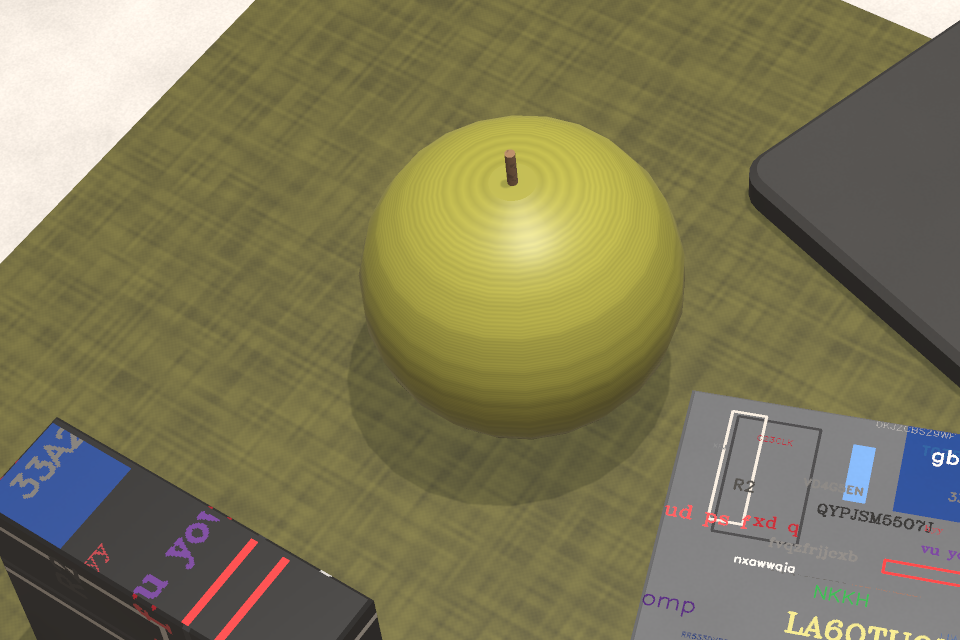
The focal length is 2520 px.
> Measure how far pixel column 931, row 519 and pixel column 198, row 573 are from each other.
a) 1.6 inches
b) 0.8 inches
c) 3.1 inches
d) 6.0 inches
d
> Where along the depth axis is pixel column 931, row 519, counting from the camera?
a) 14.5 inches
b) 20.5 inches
b
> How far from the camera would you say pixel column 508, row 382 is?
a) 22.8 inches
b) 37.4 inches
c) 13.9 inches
a
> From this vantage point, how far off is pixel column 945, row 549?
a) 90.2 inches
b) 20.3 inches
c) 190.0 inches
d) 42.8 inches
b
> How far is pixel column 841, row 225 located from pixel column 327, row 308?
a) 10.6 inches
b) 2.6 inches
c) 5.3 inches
c
